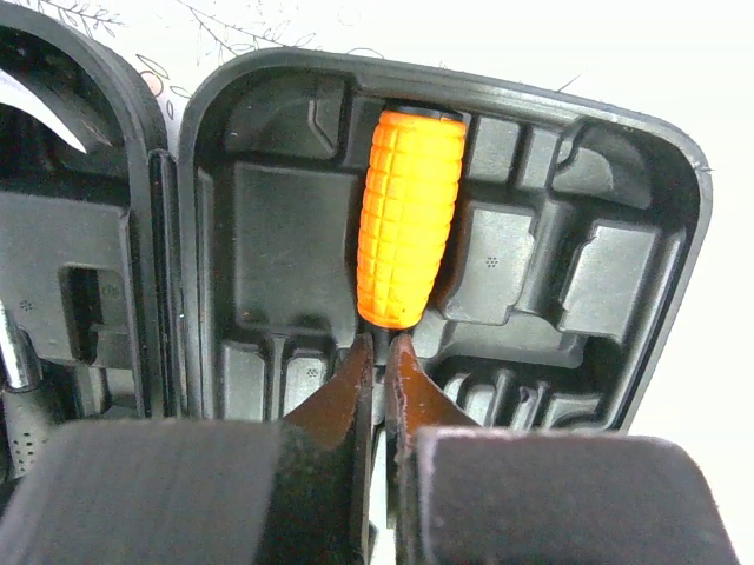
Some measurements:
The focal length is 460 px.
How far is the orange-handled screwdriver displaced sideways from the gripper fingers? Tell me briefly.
It's 0.8 cm to the right.
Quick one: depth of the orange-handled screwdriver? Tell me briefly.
The depth is 10.7 cm.
